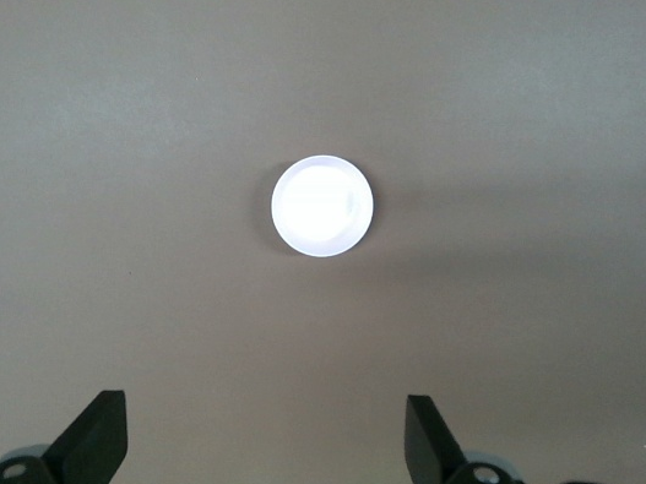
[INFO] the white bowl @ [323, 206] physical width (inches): 5
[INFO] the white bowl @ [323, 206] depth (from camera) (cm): 59
